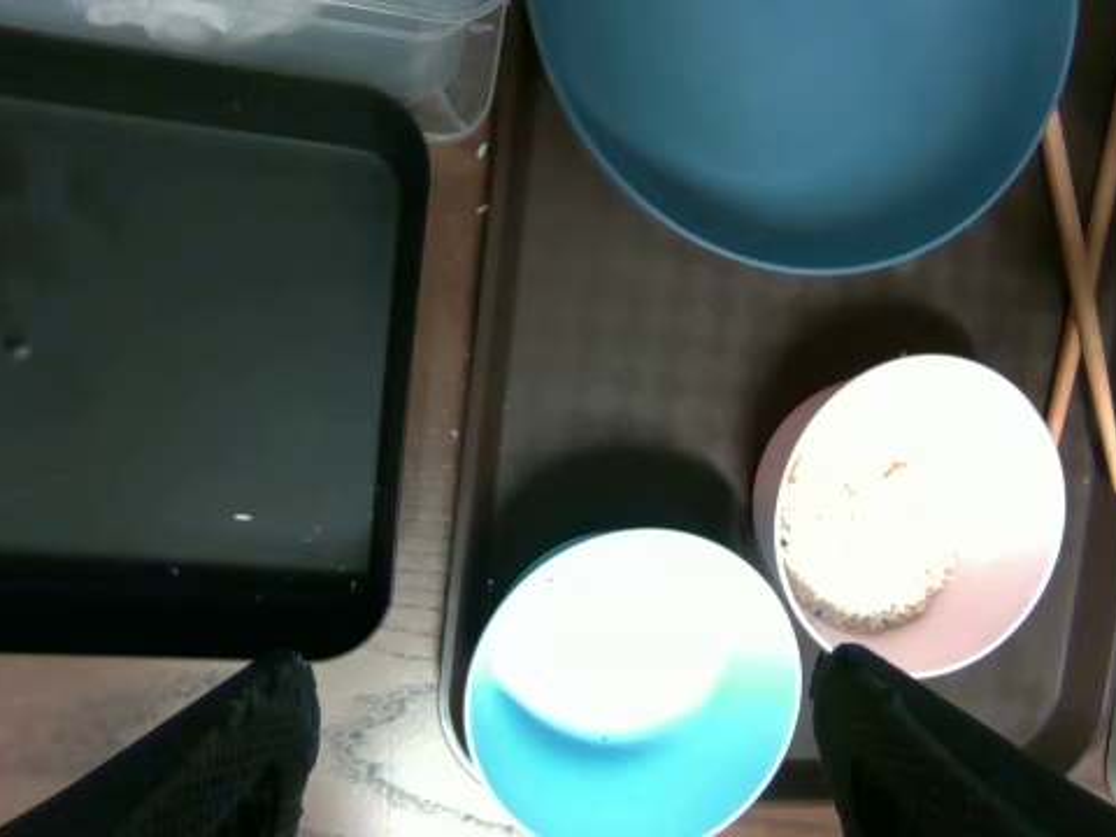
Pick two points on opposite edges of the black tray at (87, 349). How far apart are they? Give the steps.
Physical span ~ 19.5 cm
Edge pixels: (106, 655), (120, 50)
Span in the image = sqrt((120 - 106)**2 + (655 - 50)**2) = 605 px
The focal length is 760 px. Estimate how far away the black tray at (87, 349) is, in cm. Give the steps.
Depth = focal length * physical span / span in the image = 760 * 19.5 / 605 = 24.5 cm
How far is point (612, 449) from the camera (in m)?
0.299
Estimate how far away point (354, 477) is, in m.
0.282
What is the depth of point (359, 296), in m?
0.277
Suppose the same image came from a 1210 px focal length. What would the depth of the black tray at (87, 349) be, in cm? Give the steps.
Depth = focal length * physical span / span in the image = 1210 * 19.5 / 605 = 39.0 cm
